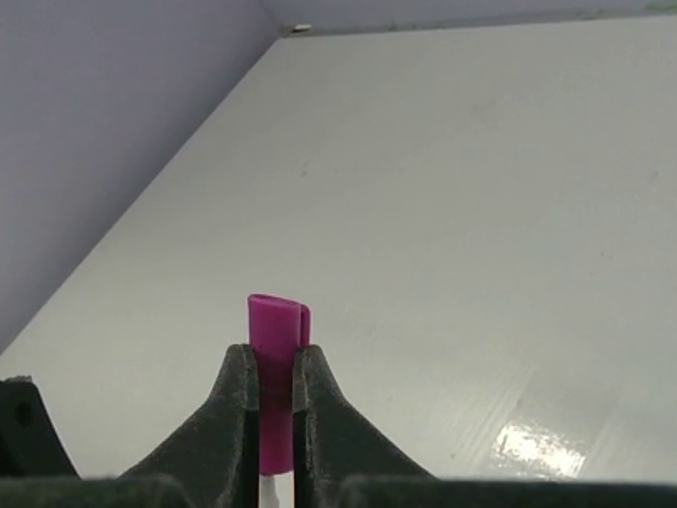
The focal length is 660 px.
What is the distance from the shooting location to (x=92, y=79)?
739mm

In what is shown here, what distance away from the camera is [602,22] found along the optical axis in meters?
0.585

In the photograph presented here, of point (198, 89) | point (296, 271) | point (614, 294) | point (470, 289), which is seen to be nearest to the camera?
point (614, 294)

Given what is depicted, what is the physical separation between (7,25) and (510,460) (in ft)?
2.085

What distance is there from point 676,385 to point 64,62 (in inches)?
26.08

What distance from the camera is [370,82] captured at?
0.696m

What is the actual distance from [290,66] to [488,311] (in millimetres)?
484

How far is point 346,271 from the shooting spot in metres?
0.527

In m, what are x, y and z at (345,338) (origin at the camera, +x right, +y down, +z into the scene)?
(0.004, 0.062, 0.479)

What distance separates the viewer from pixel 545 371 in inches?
15.50

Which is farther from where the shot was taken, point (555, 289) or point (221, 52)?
point (221, 52)

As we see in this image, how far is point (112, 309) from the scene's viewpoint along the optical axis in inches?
25.29

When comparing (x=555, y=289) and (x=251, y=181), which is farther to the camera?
(x=251, y=181)

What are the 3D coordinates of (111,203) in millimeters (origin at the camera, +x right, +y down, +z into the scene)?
(-278, -62, 786)

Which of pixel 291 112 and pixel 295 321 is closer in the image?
pixel 295 321

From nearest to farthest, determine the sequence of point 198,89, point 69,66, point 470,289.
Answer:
1. point 470,289
2. point 69,66
3. point 198,89

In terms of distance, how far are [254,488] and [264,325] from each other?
7.1cm

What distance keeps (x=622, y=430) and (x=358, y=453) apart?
1.025 feet

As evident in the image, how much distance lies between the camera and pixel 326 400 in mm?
107

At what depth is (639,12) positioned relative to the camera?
0.596 metres

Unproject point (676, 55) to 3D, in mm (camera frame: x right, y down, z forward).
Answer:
(251, -147, 518)

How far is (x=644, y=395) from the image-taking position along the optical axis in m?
0.360
